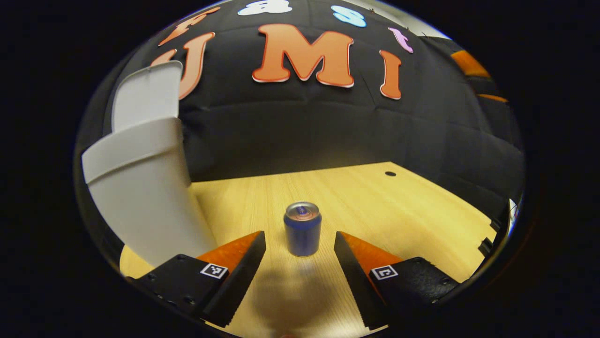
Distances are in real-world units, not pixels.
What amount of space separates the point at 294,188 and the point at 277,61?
510 mm

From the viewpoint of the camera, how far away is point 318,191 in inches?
19.10

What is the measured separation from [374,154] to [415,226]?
46.5 centimetres

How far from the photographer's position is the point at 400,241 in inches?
9.15

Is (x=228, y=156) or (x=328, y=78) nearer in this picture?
(x=328, y=78)

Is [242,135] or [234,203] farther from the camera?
[242,135]

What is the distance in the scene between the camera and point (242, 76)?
0.386 meters

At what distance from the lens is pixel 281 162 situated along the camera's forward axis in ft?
2.021

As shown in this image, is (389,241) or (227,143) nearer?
(389,241)

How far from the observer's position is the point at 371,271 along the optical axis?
68 mm

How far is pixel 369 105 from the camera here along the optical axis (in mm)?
514

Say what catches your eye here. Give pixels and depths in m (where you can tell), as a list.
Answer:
- light wooden desktop (375, 206): 0.374 m
- bench (422, 211): 0.307 m
- white garbage bin (140, 197)
- pop can (302, 228): 0.202 m

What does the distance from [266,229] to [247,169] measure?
0.356 m

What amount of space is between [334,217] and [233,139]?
0.459 m

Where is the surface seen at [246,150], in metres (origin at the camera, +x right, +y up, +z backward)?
(-0.208, 0.087, -0.554)

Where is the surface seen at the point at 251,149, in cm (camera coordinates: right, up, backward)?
(-19.1, 9.3, -55.4)

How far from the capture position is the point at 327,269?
203 mm

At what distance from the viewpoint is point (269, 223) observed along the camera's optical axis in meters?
0.337
